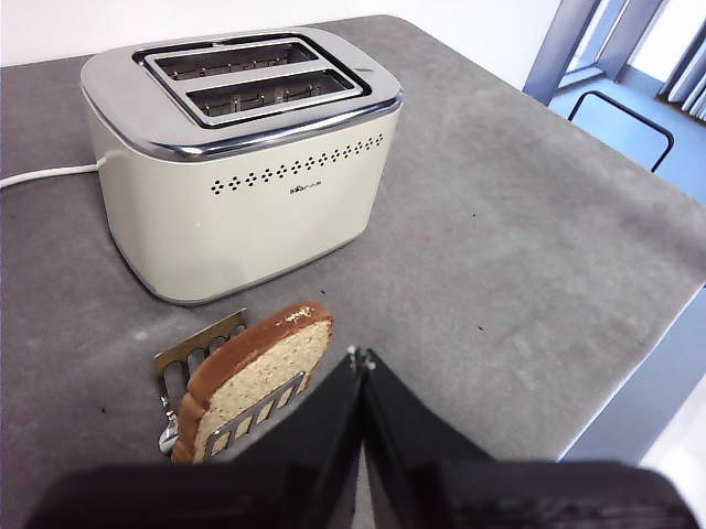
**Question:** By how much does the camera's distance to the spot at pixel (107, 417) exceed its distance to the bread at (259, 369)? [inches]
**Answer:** 3.4

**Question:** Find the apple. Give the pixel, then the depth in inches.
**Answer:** Apple not found.

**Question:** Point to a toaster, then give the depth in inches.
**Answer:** (237, 165), 14.1 inches

